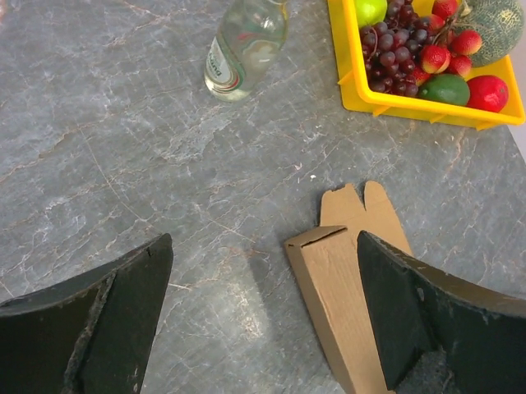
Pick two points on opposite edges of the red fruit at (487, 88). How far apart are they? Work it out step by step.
Actual size ~ 5.9 cm
Endpoints: (487, 75), (487, 110)
Size in pixels = 110 - 75 = 35 px
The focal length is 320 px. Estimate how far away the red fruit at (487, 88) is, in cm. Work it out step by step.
Depth = focal length * actual size / size in pixels = 320 * 5.9 / 35 = 53.9 cm
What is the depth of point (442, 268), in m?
0.495
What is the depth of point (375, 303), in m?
0.123
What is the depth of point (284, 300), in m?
0.381
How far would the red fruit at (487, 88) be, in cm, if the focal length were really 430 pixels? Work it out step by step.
Depth = focal length * actual size / size in pixels = 430 * 5.9 / 35 = 72.5 cm
